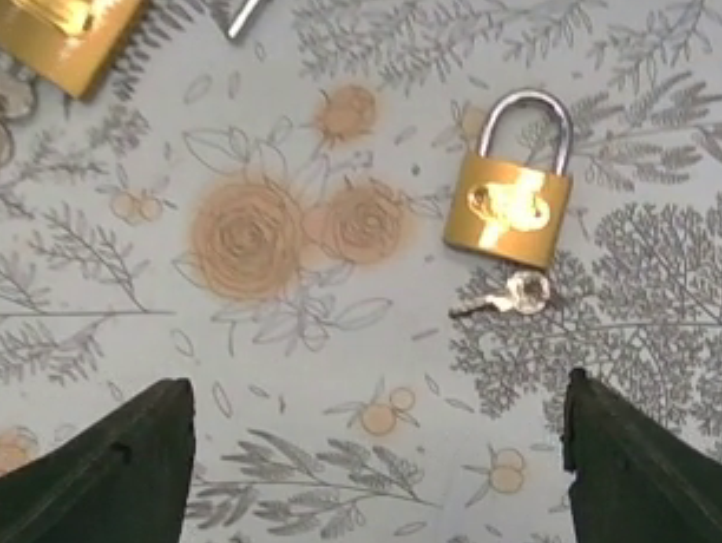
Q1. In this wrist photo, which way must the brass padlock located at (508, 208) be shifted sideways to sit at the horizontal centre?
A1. left

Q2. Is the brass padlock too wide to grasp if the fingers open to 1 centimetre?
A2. yes

